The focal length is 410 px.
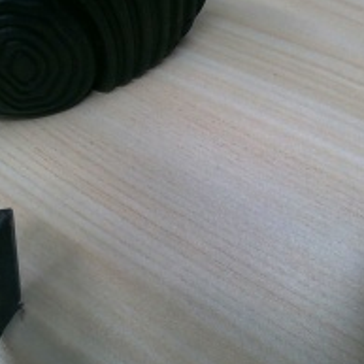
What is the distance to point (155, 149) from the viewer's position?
0.388ft

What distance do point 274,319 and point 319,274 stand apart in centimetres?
1.6

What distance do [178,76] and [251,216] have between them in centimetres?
5.2

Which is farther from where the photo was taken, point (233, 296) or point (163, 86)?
point (163, 86)

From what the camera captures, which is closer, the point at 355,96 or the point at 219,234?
the point at 219,234

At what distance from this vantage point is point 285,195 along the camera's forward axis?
0.367 feet

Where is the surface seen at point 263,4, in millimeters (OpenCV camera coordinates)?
(29, -62, 147)

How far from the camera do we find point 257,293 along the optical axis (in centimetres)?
9.9

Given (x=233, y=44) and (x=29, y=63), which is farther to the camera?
(x=233, y=44)

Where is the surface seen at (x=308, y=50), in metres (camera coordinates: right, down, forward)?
(0.041, -0.043, 0.137)

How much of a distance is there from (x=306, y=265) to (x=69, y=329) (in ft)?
0.197

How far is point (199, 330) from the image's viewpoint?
0.095m

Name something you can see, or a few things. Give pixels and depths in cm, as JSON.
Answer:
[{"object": "ridged black sole", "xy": [6, 44], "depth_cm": 9.6}]

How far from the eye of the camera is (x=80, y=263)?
0.103 meters

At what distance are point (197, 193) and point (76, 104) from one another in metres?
0.047

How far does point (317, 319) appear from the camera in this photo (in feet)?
0.317

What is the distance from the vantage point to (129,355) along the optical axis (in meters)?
0.093

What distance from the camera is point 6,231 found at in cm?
7.6
